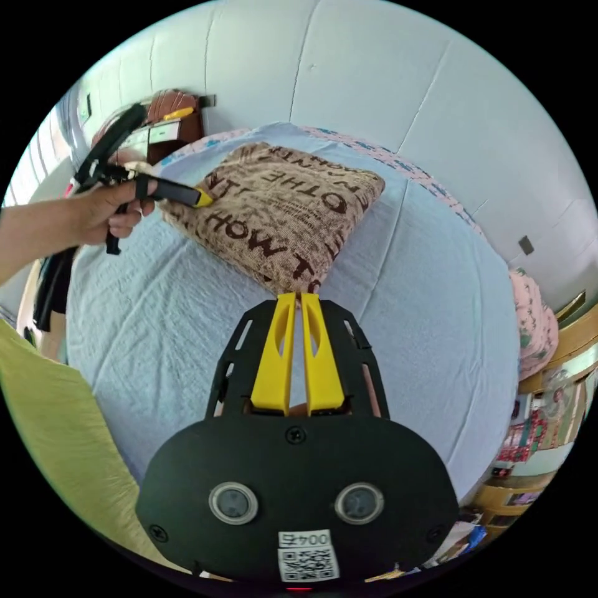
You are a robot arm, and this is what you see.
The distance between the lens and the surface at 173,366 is 6.6 inches.
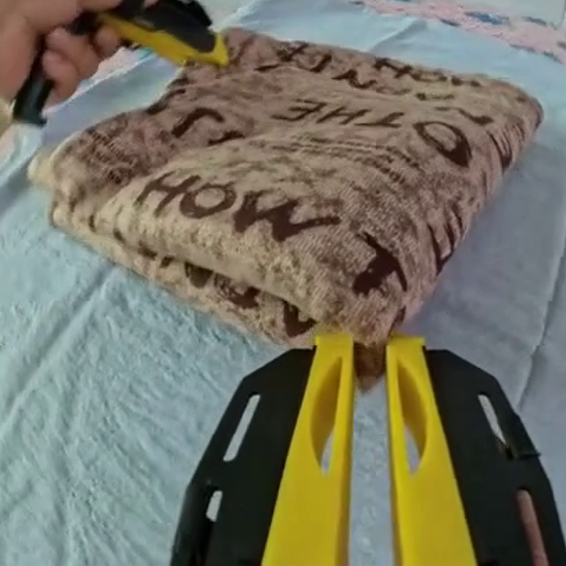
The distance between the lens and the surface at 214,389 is 7.9 inches.
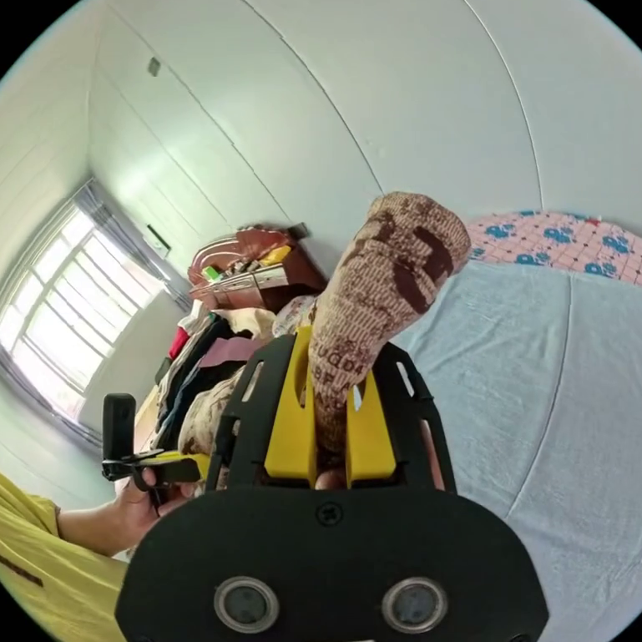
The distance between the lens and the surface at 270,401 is 3.0 inches.
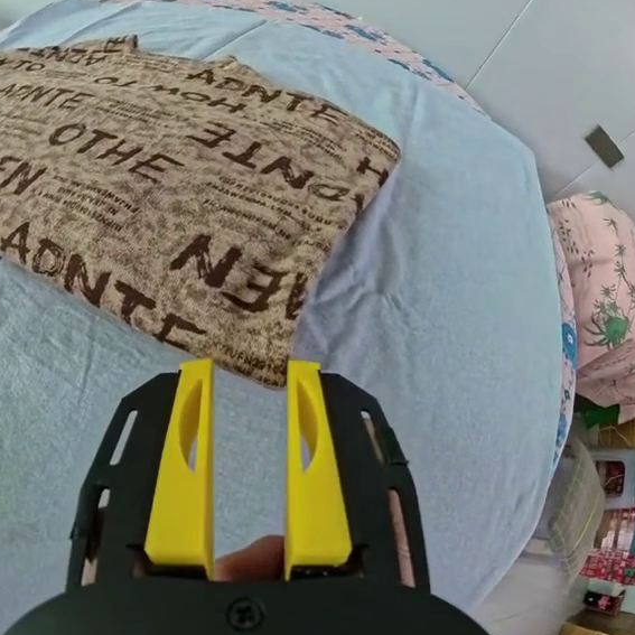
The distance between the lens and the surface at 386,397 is 9.4 inches.
